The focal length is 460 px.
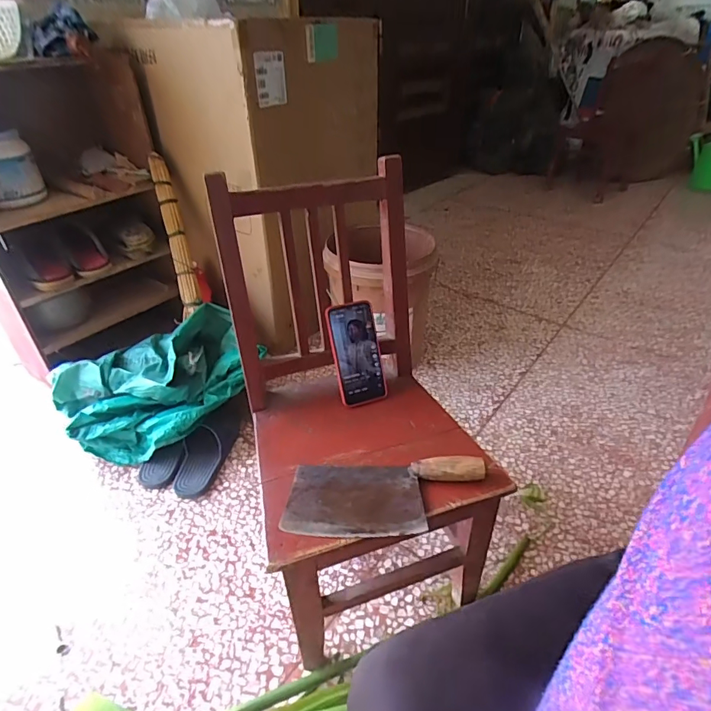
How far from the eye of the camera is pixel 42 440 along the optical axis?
3.578 ft

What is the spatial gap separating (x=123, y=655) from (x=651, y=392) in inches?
53.77

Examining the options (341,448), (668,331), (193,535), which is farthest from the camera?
(668,331)

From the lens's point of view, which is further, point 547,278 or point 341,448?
point 547,278

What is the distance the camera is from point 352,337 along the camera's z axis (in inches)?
28.82

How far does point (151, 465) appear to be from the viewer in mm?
1019

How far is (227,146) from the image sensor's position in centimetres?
106.6

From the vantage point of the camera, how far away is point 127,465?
40.84 inches

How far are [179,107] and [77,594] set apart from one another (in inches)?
40.59

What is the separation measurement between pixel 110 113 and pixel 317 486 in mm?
1006

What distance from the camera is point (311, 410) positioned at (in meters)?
0.732

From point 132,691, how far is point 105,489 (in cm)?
42.6

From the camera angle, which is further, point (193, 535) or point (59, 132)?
point (59, 132)

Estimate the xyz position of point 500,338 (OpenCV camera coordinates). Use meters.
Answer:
(0.472, -0.055, 1.487)

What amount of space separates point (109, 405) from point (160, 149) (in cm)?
65.9

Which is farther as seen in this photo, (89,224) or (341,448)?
(89,224)

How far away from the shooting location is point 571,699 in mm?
173

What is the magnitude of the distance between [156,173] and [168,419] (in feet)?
2.013

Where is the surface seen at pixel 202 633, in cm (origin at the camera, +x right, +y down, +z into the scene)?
(-25.8, 46.8, 76.7)

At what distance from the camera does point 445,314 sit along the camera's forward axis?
1603 mm

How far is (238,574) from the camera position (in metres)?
0.852

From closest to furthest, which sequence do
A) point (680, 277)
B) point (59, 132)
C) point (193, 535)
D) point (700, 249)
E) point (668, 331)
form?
point (193, 535)
point (59, 132)
point (668, 331)
point (680, 277)
point (700, 249)

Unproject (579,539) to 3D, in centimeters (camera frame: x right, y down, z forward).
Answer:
(44.8, 36.7, 91.0)
